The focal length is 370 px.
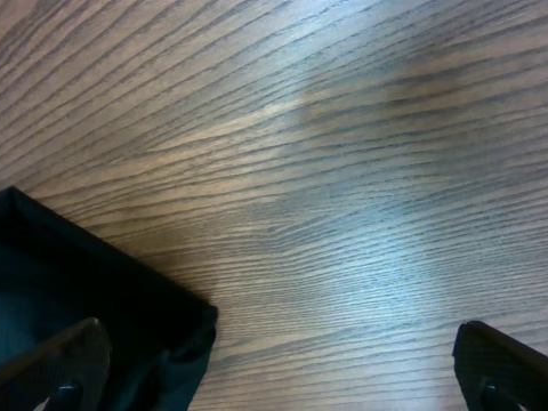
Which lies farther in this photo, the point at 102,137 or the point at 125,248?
the point at 125,248

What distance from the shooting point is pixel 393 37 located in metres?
0.17

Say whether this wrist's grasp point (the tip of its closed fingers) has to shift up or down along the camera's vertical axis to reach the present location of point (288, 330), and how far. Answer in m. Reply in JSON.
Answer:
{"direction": "down", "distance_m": 0.060}

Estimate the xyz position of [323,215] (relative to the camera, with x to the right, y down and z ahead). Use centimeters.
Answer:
(3.1, 0.6, 22.7)

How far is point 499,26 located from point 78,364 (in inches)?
7.87

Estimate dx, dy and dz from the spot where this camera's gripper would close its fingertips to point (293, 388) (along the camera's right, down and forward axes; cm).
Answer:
(1.5, 11.9, 21.3)

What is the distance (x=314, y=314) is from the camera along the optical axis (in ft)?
0.87

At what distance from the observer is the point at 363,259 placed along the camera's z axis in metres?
0.23

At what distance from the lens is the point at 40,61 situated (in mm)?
232

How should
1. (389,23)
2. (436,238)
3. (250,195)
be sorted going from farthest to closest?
1. (250,195)
2. (436,238)
3. (389,23)

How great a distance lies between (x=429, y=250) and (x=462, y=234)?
0.02 m

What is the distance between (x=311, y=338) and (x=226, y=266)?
84mm

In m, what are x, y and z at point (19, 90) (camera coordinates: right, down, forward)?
(-0.168, -0.076, 0.246)

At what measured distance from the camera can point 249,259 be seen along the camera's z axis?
258mm

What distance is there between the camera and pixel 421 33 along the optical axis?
0.17 meters

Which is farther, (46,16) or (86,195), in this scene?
(86,195)

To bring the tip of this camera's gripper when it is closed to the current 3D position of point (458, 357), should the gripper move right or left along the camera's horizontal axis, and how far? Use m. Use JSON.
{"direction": "right", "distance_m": 0.046}

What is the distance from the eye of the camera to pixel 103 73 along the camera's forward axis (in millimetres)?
224

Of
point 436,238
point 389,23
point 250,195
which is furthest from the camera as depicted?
point 250,195

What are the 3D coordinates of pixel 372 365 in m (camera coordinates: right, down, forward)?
(0.073, 0.119, 0.272)

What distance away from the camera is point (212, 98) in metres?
0.21

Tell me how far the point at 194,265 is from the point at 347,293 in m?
0.11

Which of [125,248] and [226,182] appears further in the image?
[125,248]

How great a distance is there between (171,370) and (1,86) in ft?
0.74

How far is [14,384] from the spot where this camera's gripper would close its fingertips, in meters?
0.06

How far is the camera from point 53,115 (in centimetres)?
24.8

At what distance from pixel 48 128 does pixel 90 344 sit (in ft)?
0.71
